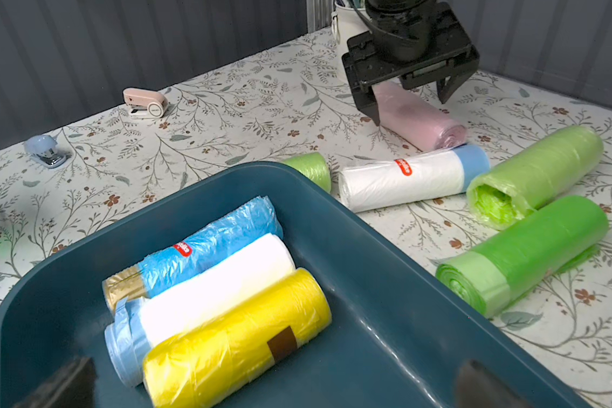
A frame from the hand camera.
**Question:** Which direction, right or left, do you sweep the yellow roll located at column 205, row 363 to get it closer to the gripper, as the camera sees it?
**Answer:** Right.

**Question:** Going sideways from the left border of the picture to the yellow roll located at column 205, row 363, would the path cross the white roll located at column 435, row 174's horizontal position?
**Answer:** No.

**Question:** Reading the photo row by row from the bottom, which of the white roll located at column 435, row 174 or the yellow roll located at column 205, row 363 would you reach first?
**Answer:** The yellow roll.

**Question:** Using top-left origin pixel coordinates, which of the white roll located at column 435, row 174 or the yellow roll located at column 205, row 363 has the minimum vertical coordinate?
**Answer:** The white roll.

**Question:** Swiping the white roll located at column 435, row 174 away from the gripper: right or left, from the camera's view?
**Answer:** Right.

